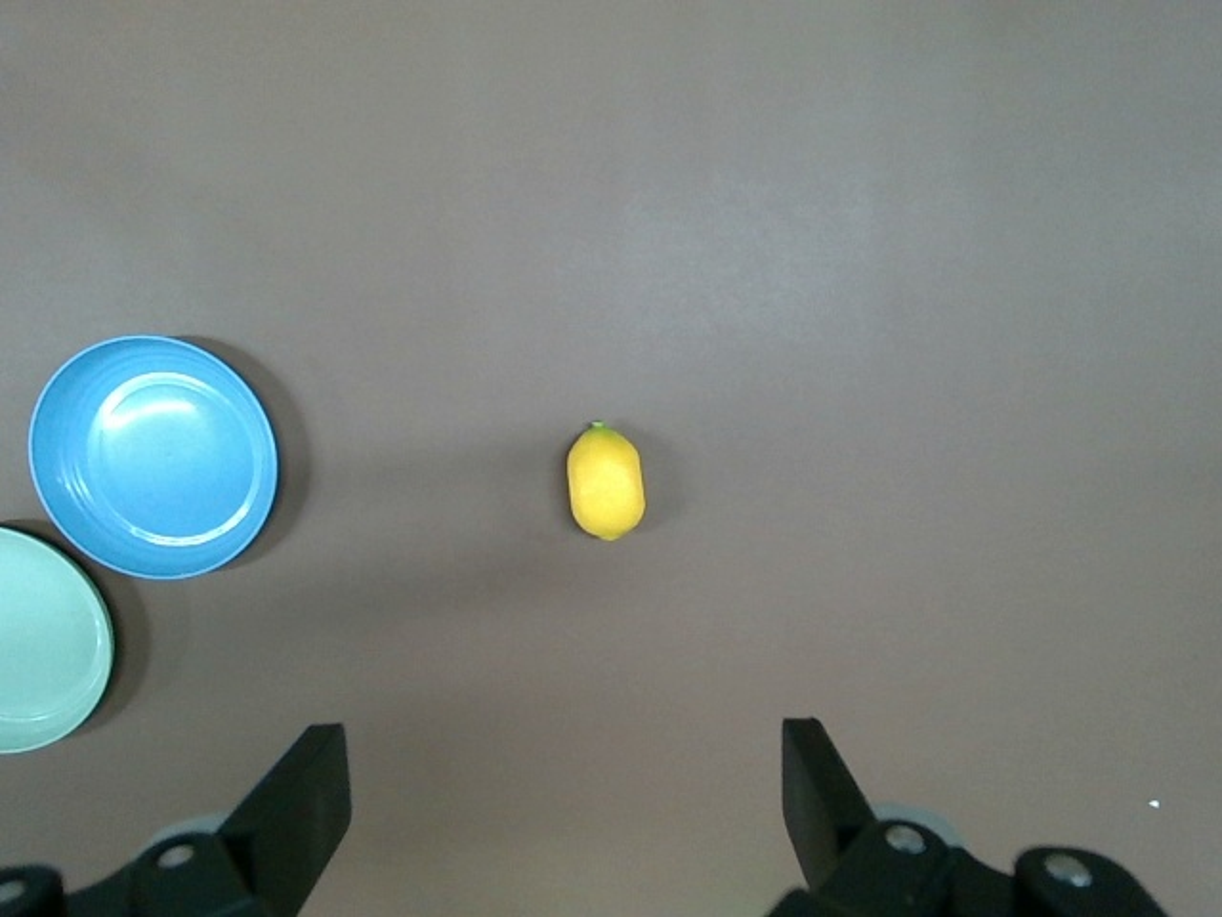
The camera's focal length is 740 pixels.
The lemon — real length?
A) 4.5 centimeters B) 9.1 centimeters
B)
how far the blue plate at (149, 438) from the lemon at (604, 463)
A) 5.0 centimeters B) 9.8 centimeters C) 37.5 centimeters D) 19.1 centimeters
C)
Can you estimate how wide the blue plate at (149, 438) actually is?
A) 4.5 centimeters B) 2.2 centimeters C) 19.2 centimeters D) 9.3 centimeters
C)
